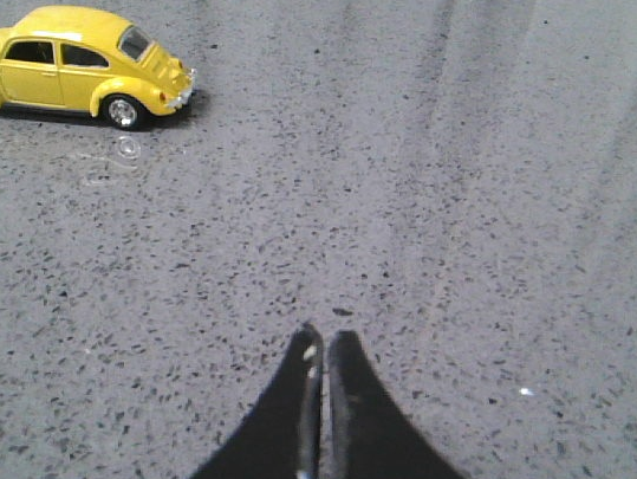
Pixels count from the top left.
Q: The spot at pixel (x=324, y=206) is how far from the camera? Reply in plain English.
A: The distance from the camera to the spot at pixel (x=324, y=206) is 0.225m.
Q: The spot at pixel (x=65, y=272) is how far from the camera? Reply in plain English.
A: The distance from the camera to the spot at pixel (x=65, y=272) is 0.189m.
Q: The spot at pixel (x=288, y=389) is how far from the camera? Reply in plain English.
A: The distance from the camera to the spot at pixel (x=288, y=389) is 0.090m.
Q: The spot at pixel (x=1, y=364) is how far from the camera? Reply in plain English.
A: The distance from the camera to the spot at pixel (x=1, y=364) is 0.160m.
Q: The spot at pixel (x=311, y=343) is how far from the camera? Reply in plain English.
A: The distance from the camera to the spot at pixel (x=311, y=343) is 0.106m.
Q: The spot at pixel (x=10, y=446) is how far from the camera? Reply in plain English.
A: The distance from the camera to the spot at pixel (x=10, y=446) is 0.143m.
